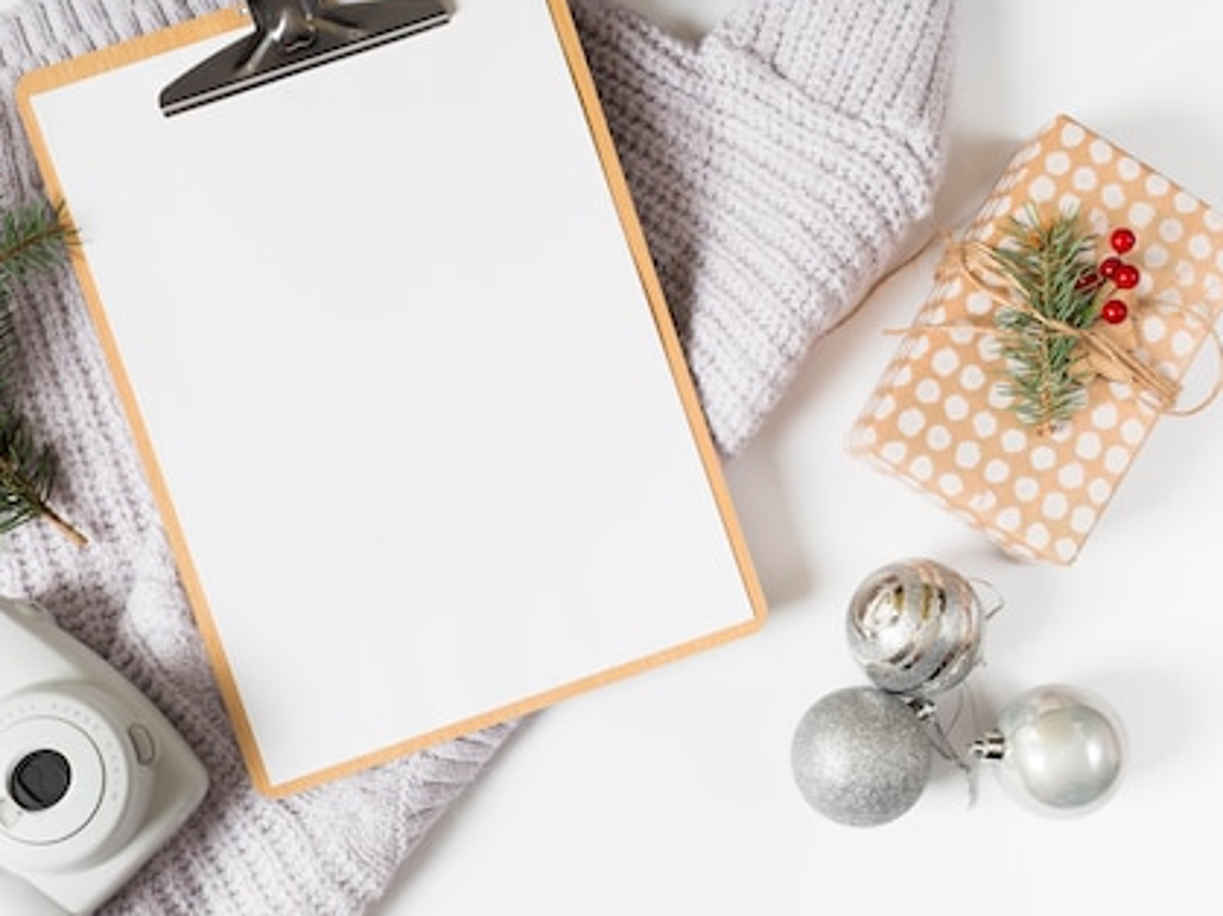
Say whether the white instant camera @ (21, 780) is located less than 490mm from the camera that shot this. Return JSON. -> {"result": false}
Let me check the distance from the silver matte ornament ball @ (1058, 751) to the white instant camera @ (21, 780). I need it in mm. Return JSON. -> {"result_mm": 407}
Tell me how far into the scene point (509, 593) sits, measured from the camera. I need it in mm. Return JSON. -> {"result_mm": 957}
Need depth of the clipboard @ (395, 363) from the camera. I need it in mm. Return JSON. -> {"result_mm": 949}
